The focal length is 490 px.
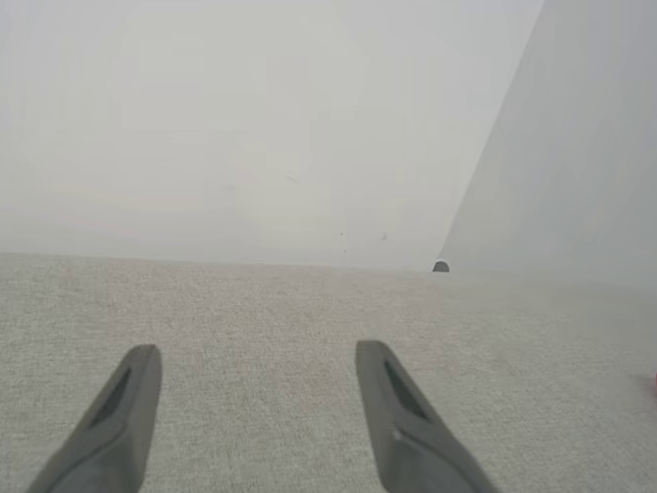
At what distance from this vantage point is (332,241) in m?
0.669

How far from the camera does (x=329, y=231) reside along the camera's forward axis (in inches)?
25.95

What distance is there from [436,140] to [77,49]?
0.435 meters

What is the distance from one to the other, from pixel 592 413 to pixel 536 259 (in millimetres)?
545

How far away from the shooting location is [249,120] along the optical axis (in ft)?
1.798

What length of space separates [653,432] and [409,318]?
0.519 feet

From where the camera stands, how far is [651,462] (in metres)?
0.282

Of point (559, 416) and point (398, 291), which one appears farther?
point (398, 291)

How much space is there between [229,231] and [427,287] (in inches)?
10.89

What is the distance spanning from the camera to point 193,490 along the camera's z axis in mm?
182

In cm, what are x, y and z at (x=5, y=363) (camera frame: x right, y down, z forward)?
(-15.7, 5.7, 21.6)

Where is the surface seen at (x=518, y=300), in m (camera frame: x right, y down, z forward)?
(0.162, 0.047, 0.442)

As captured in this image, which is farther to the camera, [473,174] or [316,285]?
[473,174]

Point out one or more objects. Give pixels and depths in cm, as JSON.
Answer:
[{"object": "pale wall", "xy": [76, 77], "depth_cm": 45.6}]

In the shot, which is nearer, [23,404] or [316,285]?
[23,404]

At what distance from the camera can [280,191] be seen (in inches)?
23.74

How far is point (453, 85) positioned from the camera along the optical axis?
63.1 centimetres

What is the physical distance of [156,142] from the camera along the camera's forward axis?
1.689 ft
